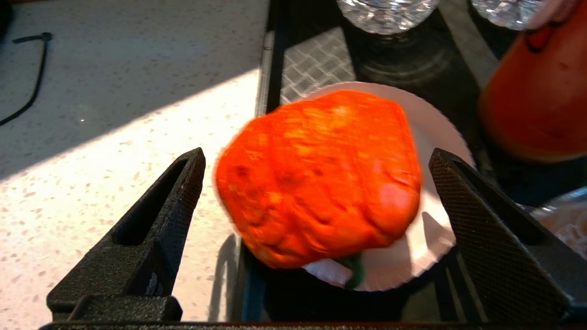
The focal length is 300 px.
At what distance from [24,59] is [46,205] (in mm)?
141

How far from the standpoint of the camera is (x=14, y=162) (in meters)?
0.205

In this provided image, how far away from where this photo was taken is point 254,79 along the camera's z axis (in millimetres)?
222

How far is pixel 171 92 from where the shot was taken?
22.2 centimetres

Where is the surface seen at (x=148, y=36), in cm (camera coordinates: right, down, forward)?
(-12.3, -10.8, 24.6)

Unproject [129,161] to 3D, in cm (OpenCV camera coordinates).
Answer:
(-11.3, -0.3, 20.1)

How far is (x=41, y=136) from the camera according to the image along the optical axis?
0.698 feet

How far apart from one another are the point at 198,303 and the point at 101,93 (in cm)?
17.4

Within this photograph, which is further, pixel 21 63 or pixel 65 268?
pixel 21 63

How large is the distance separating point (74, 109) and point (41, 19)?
116mm

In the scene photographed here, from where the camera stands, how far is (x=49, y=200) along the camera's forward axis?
19.2 centimetres

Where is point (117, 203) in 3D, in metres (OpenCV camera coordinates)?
(-0.115, 0.024, 0.189)

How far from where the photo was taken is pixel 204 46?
0.239 m

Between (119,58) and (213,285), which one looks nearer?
(213,285)

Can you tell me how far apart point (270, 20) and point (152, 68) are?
103 mm

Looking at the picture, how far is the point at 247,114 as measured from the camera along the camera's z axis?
0.211m

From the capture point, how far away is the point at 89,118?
0.709 feet

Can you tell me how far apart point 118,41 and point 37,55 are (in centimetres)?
6.8

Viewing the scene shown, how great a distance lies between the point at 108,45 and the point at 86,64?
0.024 metres

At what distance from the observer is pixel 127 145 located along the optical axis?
0.675 ft
